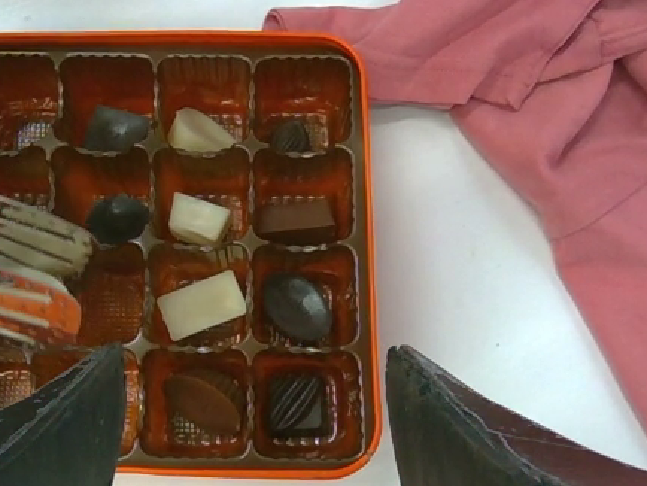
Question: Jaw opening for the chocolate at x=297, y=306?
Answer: 2.8 cm.

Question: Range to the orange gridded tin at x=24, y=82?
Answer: 29.0 cm.

